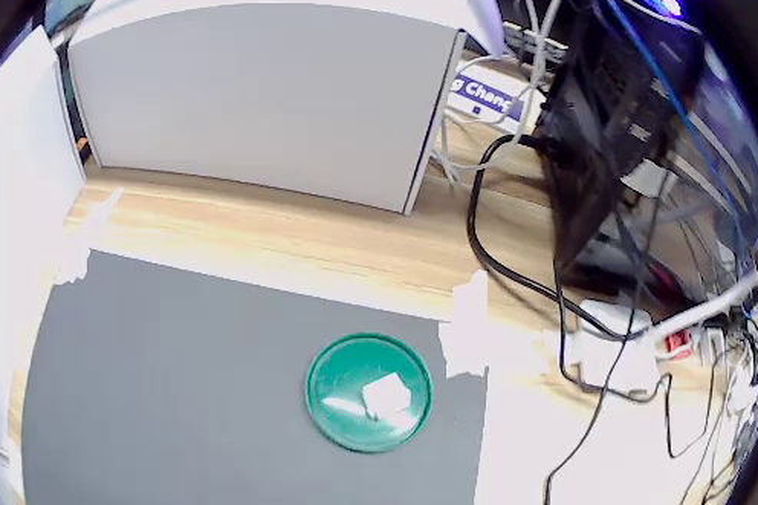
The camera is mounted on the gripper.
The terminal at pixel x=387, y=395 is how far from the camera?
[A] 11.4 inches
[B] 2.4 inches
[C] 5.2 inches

[A] 11.4 inches

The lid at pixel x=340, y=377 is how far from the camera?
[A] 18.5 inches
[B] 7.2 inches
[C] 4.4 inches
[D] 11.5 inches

[D] 11.5 inches

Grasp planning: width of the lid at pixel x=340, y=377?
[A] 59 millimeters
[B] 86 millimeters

[B] 86 millimeters

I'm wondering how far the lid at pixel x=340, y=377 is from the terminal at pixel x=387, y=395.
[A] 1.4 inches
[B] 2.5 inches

[A] 1.4 inches

